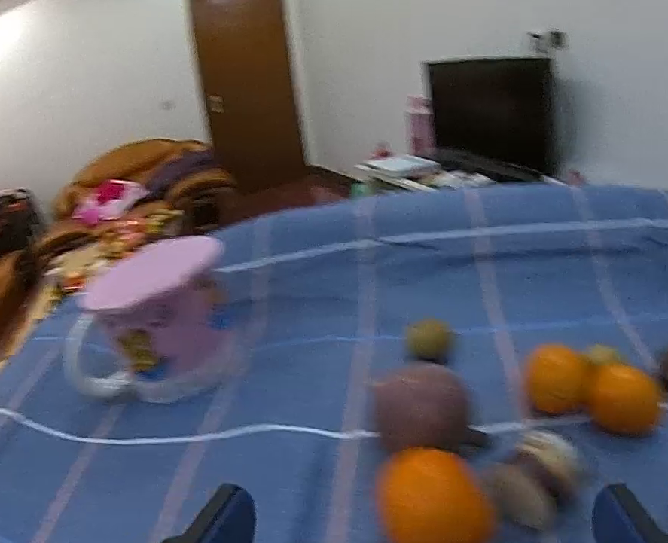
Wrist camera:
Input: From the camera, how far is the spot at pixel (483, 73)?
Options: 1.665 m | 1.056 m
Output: 1.665 m
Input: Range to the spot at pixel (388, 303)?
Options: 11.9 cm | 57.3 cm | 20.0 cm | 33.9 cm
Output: 33.9 cm
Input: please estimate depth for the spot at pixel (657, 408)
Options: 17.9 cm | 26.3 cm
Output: 17.9 cm
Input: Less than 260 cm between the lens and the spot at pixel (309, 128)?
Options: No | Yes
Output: No
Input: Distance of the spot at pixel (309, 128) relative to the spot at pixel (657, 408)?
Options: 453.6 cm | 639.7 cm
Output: 453.6 cm
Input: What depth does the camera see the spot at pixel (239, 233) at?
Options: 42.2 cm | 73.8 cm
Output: 42.2 cm
